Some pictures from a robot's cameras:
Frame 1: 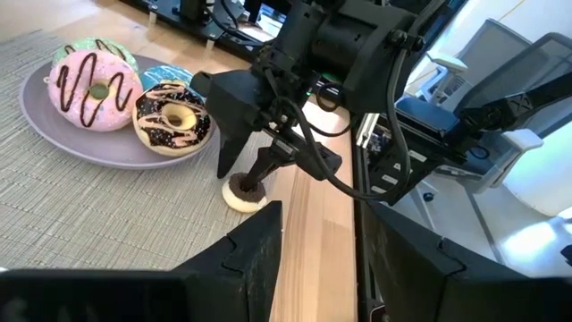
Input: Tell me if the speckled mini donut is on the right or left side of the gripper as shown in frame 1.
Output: left
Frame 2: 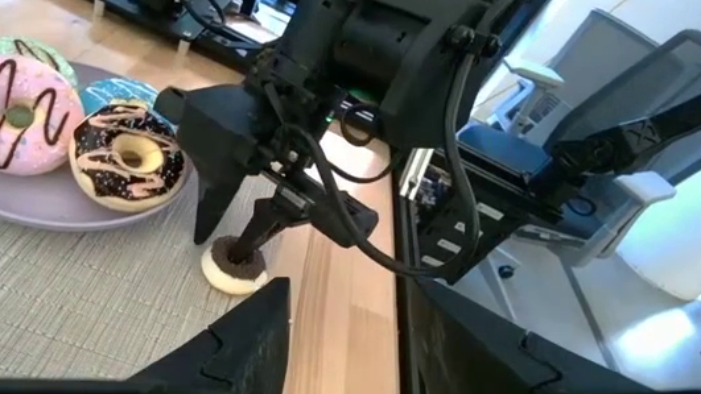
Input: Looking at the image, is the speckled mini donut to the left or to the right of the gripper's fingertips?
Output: left
